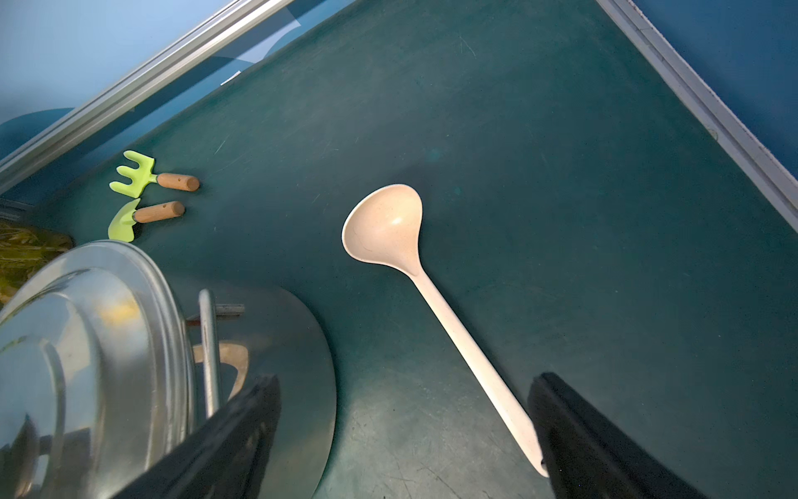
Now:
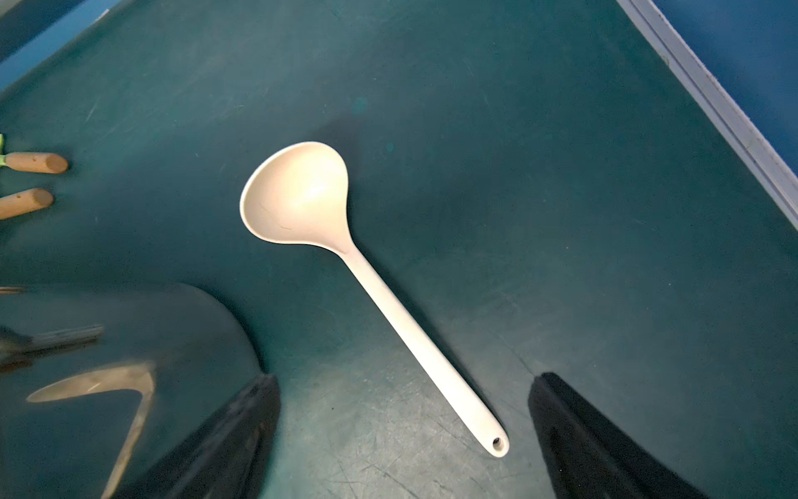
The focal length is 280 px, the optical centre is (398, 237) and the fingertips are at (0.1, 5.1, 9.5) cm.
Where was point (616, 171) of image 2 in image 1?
[664, 227]
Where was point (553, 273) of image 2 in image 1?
[602, 313]
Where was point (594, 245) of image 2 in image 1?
[642, 292]
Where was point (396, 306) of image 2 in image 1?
[457, 326]
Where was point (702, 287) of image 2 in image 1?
[751, 343]
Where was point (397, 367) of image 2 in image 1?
[454, 380]
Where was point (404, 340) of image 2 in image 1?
[463, 356]
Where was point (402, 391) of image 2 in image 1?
[457, 403]
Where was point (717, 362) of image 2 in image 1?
[770, 419]
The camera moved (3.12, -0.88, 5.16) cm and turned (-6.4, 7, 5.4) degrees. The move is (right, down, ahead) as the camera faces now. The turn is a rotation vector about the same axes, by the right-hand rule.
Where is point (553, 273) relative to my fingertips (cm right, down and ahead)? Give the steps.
Same point in image 1: (602, 313)
Lens distortion: small, but non-square pixels can throw off triangulation
Depth ≈ 22.4 cm
Right of the camera ≈ 12.4 cm
Down from the camera ≈ 2.7 cm
From the fingertips = (right, down, depth) - fingertips = (12.4, 2.7, 22.4) - (0.1, 5.1, 9.5) = (12.3, -2.4, 12.9) cm
Is that point where the fingertips would close? no
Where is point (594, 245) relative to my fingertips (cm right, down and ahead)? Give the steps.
Same point in image 1: (642, 292)
Lens distortion: small
Without the rotation = (642, 292) rotated by (6.4, -7, -5.4) degrees = (587, 237)
Shift in y = 237 - 245 = -8 px, too small to triangulate
Depth ≈ 22.1 cm
Right of the camera = (x - centre x) · depth / focal length = (594 - 398) · 22.1 / 280 = 15.5 cm
Down from the camera = (y - centre y) · depth / focal length = (245 - 237) · 22.1 / 280 = 0.6 cm
From the fingertips = (right, down, depth) - fingertips = (15.5, 0.6, 22.1) - (0.1, 5.1, 9.5) = (15.4, -4.5, 12.6) cm
Is that point where the fingertips would close? no
